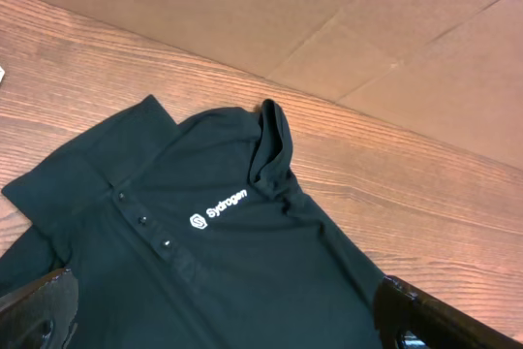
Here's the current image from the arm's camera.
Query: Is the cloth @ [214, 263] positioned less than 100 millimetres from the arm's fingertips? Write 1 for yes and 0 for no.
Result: 0
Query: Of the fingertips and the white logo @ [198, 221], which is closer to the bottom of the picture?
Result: The fingertips.
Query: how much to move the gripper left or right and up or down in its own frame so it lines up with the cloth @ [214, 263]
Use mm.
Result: 17 millimetres left, 204 millimetres down.
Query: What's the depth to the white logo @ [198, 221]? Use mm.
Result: ~404 millimetres.
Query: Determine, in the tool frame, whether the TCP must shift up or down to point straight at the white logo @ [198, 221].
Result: Down.
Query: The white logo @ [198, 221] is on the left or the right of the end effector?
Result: Left.
